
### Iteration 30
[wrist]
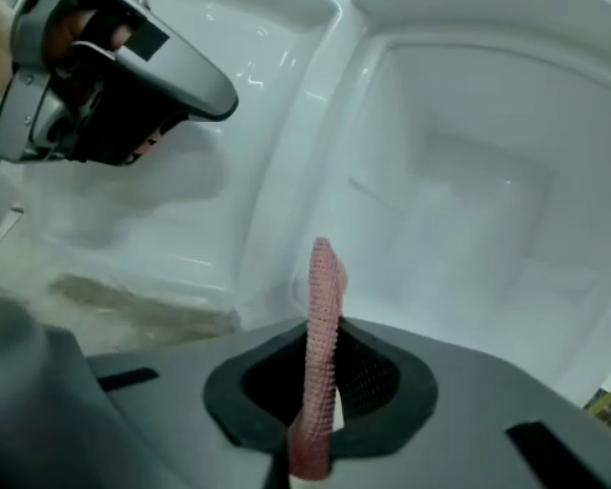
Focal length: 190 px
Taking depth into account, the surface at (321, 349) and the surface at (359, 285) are 22 centimeters apart.
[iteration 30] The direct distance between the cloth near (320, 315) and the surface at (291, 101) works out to 17 centimeters.

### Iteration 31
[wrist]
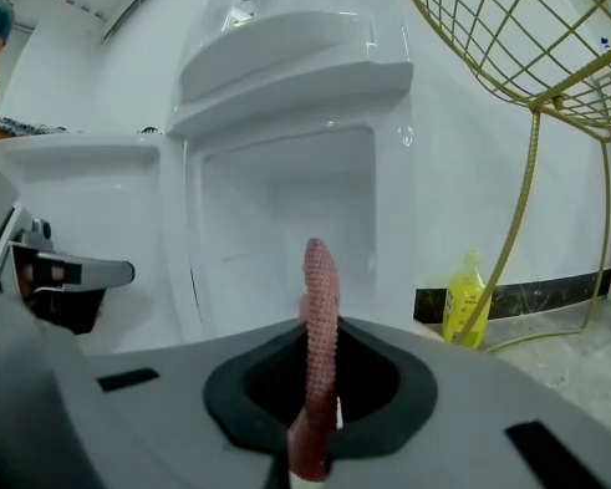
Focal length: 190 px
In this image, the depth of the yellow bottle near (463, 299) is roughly 27 centimeters.
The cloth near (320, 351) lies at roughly 7 centimeters from the camera.
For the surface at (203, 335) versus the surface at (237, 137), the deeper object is the surface at (203, 335).
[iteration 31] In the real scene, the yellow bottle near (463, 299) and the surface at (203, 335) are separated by 44 centimeters, point to point.
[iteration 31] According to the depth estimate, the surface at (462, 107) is 28 centimeters from the camera.
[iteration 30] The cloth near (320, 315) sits 7 centimeters from the camera.
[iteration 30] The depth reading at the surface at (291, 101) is 14 centimeters.
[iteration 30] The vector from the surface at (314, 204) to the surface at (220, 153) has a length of 10 centimeters.
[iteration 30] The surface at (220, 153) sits 17 centimeters from the camera.
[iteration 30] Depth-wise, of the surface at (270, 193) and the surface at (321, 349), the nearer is the surface at (321, 349).
